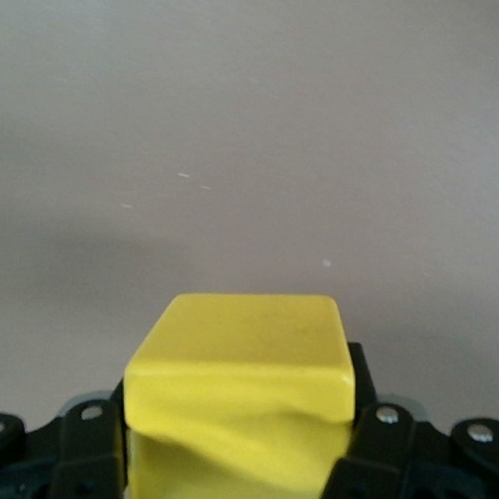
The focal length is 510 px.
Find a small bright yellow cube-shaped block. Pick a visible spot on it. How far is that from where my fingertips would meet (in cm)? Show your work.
Where the fingertips would meet: at (256, 370), depth ≈ 16.4 cm
Small bright yellow cube-shaped block: at (238, 383), depth ≈ 10.8 cm
Ahead = object depth - fingertip depth = 10.8 - 16.4 = -5.6 cm
Right of the fingertips ≈ 0.0 cm
Down from the fingertips ≈ -1.7 cm
Straight-line distance = √(ahead² + right² + down²) = √((-5.6)² + 0.0² + (-1.7)²) = 5.9 cm
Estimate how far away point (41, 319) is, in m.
0.28
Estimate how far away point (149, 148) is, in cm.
27.0
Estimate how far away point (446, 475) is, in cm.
10.2
